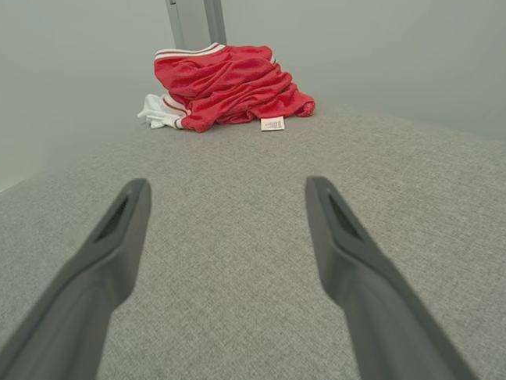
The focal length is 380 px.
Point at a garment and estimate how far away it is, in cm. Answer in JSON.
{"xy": [226, 83], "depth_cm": 44.2}
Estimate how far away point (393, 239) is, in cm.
25.2
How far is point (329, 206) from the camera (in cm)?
9.6
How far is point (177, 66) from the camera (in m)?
0.481
